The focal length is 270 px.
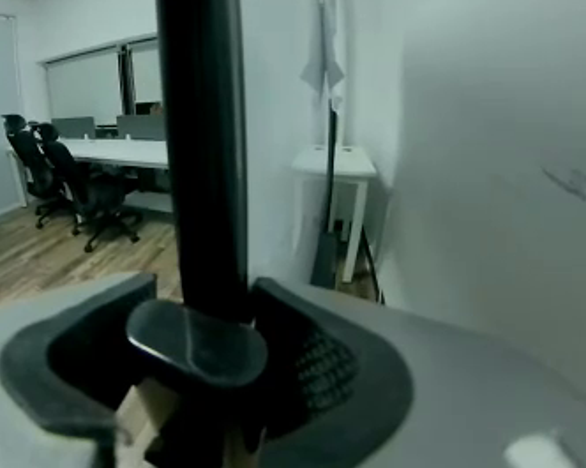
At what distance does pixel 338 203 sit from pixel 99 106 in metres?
2.693

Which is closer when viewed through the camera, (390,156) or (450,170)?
(450,170)

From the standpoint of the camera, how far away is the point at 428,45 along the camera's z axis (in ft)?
2.931

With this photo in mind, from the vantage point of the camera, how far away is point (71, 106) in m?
2.185

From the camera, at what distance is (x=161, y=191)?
113.92 inches

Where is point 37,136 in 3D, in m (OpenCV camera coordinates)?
(-1.895, -0.608, 1.330)

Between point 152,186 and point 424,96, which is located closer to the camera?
point 424,96

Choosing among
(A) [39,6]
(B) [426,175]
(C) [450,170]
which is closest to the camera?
(C) [450,170]

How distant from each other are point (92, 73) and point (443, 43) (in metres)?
3.133

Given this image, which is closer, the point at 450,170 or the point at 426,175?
the point at 450,170

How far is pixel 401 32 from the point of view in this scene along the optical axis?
1.143 metres

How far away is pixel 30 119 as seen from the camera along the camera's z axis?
6.568ft

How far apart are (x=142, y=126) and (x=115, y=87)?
0.650 metres

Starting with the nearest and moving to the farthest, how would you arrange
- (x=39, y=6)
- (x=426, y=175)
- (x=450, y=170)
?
(x=450, y=170) → (x=426, y=175) → (x=39, y=6)

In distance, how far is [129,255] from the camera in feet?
6.227

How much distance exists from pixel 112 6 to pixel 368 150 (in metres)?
2.760

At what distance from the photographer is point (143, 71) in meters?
2.020

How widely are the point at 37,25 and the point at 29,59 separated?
1.491 ft

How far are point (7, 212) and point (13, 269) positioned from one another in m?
1.339

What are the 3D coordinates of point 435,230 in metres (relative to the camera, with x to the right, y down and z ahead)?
(0.530, 0.008, 1.034)

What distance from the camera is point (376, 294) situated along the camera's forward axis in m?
1.768

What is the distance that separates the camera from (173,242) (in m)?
2.129

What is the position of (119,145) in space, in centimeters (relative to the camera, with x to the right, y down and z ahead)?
(-153.4, -72.3, 195.9)
